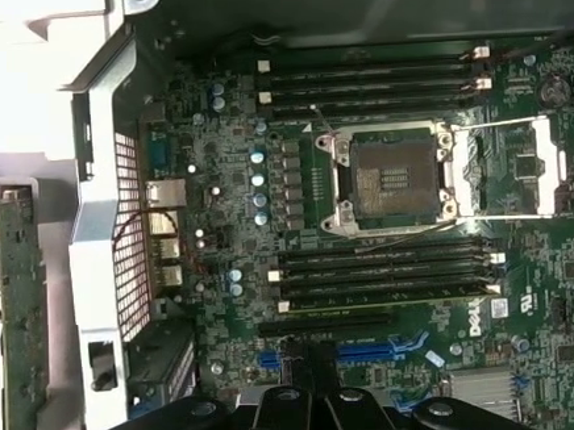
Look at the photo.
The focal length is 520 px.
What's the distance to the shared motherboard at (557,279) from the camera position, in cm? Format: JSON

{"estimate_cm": 36.0}

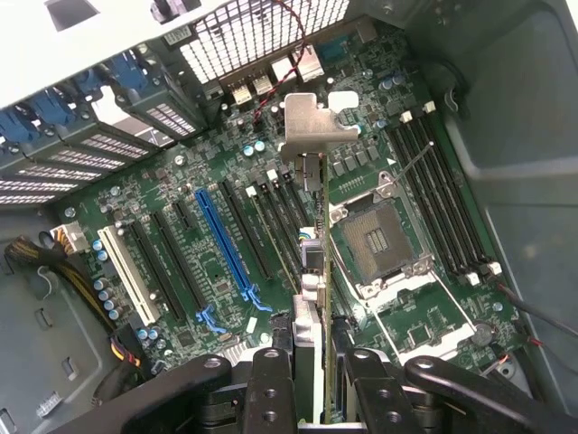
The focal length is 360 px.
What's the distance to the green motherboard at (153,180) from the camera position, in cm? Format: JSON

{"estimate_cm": 29.1}

